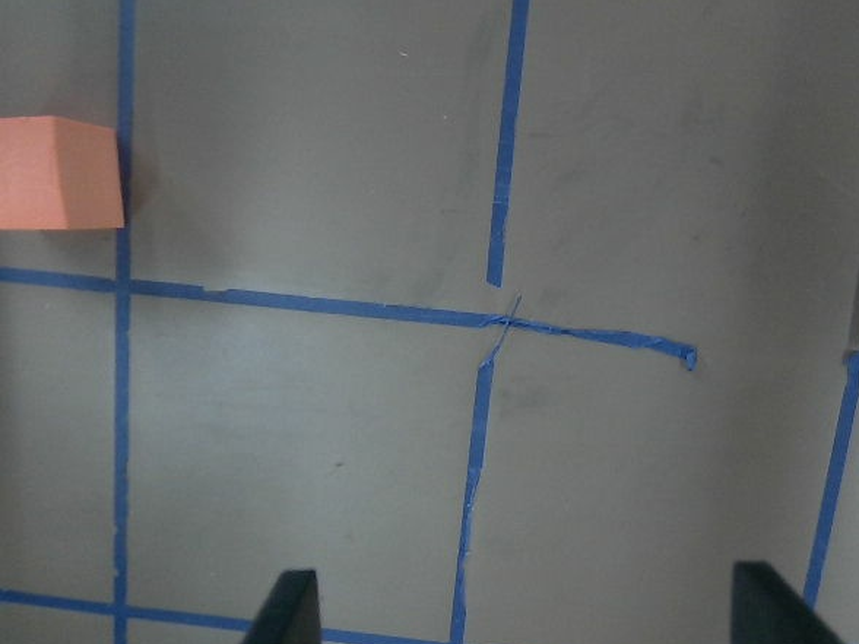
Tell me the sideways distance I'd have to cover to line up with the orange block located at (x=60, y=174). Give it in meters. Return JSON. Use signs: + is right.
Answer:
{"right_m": -0.246}
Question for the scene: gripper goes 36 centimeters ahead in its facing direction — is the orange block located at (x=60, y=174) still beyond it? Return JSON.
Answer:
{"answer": false}
